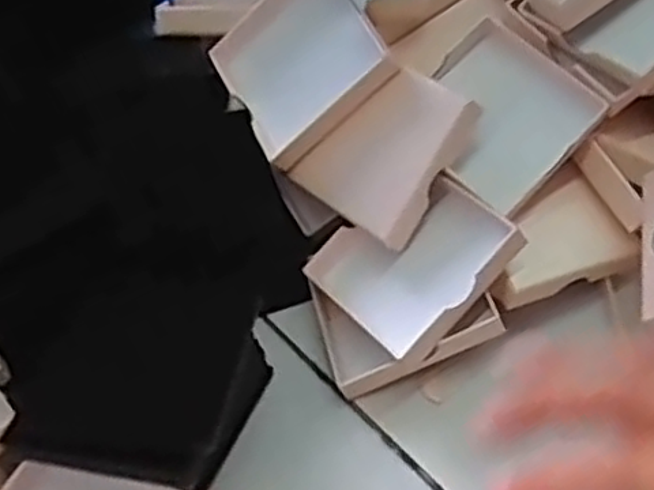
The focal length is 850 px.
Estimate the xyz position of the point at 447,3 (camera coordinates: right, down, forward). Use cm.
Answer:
(6.6, -13.1, 46.2)

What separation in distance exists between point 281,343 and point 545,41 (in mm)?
199

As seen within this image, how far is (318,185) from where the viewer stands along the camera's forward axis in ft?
1.40

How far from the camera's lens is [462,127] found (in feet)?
1.29

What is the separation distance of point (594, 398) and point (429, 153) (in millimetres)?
175

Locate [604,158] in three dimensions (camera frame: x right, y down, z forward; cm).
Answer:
(13.6, -4.3, 40.9)

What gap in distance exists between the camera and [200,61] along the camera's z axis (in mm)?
461

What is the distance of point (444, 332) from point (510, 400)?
11.5 cm

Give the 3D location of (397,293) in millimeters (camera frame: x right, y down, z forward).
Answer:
(33, 23, 401)

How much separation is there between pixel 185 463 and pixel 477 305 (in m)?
0.15

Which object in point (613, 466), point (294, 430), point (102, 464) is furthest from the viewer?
point (294, 430)

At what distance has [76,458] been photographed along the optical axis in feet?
1.04

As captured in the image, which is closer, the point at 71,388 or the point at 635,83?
the point at 71,388

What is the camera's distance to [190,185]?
415 mm

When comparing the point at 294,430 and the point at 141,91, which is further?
the point at 141,91

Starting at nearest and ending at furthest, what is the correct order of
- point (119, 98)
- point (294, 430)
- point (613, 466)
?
point (613, 466)
point (294, 430)
point (119, 98)

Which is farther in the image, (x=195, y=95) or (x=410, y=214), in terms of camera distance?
(x=195, y=95)

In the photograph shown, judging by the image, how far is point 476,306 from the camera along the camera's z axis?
379 millimetres

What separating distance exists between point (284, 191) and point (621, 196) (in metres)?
0.17

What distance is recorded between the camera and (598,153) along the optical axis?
41.1 cm

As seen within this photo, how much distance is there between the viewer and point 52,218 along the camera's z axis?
395 millimetres

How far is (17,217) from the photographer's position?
39.1cm

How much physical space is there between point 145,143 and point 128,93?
33mm
